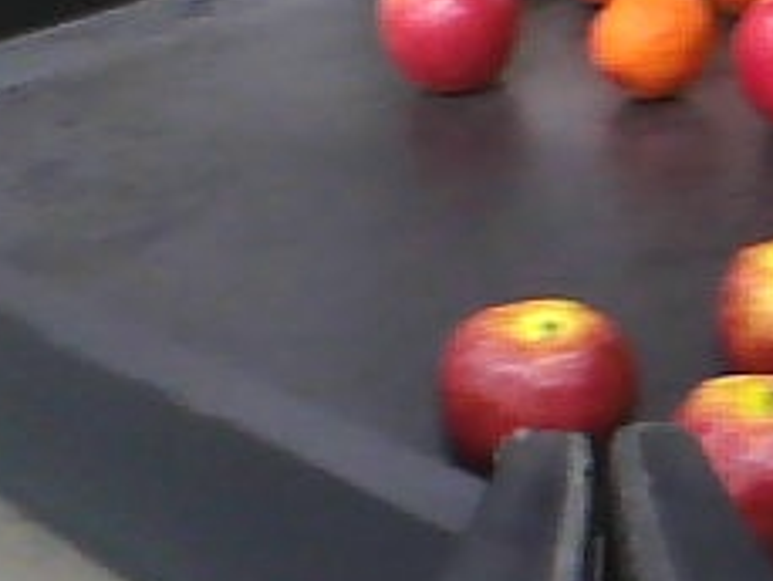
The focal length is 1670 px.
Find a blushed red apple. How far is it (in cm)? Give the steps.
Location: (545, 359)
Endpoints: (441, 402), (629, 348)
Apparent span = sqrt((629 - 441)^2 + (402 - 348)^2) = 196 px
True span ≈ 7.3 cm
Depth = focal length * true span / apparent span = 1670 * 7.3 / 196 = 62.2 cm
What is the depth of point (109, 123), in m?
1.185
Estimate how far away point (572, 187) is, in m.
0.962
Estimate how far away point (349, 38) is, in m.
1.323
